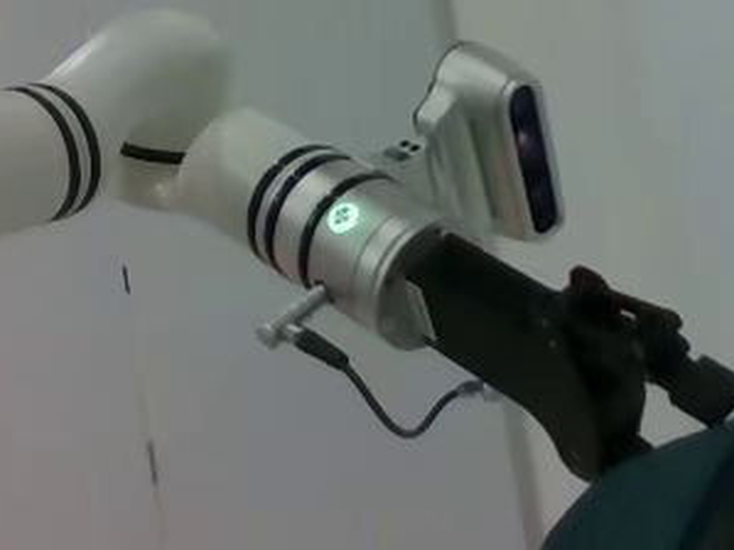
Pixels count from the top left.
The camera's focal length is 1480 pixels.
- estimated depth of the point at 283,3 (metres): 1.55
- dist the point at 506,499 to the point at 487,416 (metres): 0.09
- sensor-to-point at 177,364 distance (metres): 1.54
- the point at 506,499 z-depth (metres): 1.56
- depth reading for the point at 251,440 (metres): 1.54
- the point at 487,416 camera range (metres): 1.55
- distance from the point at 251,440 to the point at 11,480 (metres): 0.23
